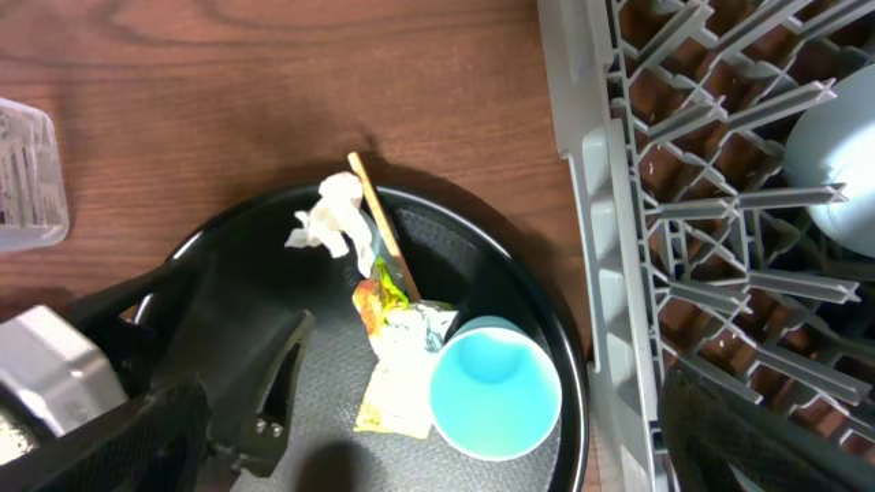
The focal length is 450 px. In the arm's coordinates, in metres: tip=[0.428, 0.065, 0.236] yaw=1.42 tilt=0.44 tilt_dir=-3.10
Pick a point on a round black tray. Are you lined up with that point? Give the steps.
Round black tray: at (469, 274)
Where the gripper would land: (465, 291)
Error right in the picture ≈ 0.003 m
Error up in the picture ≈ 0.014 m
Picture right, in the arm's axes = (cos(yaw), sin(yaw)) = (cos(1.42), sin(1.42)) = (0.150, 0.989)
Picture up, in the arm's axes = (-sin(yaw), cos(yaw)) = (-0.989, 0.150)
Move = error right × picture right + error up × picture up = 0.003 × (0.150, 0.989) + 0.014 × (-0.989, 0.150) = (-0.013, 0.005) m
Goal = tip + move = (0.428, 0.065) + (-0.013, 0.005) = (0.415, 0.070) m
Length of the move = √((-0.013)² + 0.005²) = 0.014 m
Lined up (within 0.02 m)? 0.014 < 0.02, so yes
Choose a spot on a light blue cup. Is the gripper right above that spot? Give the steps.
Light blue cup: at (496, 387)
Where the gripper would land: (465, 291)
Error right in the picture ≈ 0.023 m
Error up in the picture ≈ -0.067 m
Picture right, in the arm's axes = (cos(yaw), sin(yaw)) = (cos(1.42), sin(1.42)) = (0.150, 0.989)
Picture up, in the arm's axes = (-sin(yaw), cos(yaw)) = (-0.989, 0.150)
Move = error right × picture right + error up × picture up = 0.023 × (0.150, 0.989) + (-0.067) × (-0.989, 0.150) = (0.070, 0.013) m
Goal = tip + move = (0.428, 0.065) + (0.070, 0.013) = (0.498, 0.078) m
Length of the move = √(0.070² + 0.013²) = 0.071 m
Lined up (within 0.02 m)? 0.071 ≥ 0.02, so no
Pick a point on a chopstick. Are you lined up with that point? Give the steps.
Chopstick: at (353, 157)
Where the gripper would land: (465, 291)
Error right in the picture ≈ -0.077 m
Error up in the picture ≈ 0.095 m
Picture right, in the arm's axes = (cos(yaw), sin(yaw)) = (cos(1.42), sin(1.42)) = (0.150, 0.989)
Picture up, in the arm's axes = (-sin(yaw), cos(yaw)) = (-0.989, 0.150)
Move = error right × picture right + error up × picture up = -0.077 × (0.150, 0.989) + 0.095 × (-0.989, 0.150) = (-0.106, -0.062) m
Goal = tip + move = (0.428, 0.065) + (-0.106, -0.062) = (0.322, 0.003) m
Length of the move = √((-0.106)² + (-0.062)²) = 0.123 m
Lined up (within 0.02 m)? 0.123 ≥ 0.02, so no
